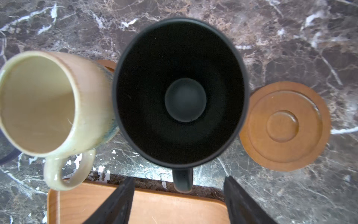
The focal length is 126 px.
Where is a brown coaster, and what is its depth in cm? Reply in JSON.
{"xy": [284, 126], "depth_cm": 16.6}
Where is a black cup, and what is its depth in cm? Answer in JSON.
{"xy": [180, 97], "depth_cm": 17.8}
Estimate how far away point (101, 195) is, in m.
0.209
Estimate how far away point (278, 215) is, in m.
0.179
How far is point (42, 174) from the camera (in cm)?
22.7
